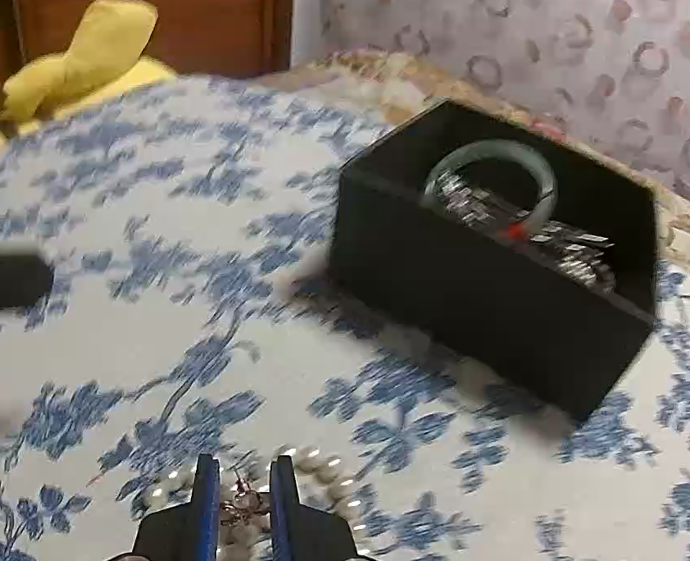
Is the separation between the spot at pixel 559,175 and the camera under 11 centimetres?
no
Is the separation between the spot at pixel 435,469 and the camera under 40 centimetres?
yes
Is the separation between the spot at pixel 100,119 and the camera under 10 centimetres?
no
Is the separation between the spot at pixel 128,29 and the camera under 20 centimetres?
no
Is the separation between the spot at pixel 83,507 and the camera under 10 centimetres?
no
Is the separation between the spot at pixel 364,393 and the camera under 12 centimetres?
no
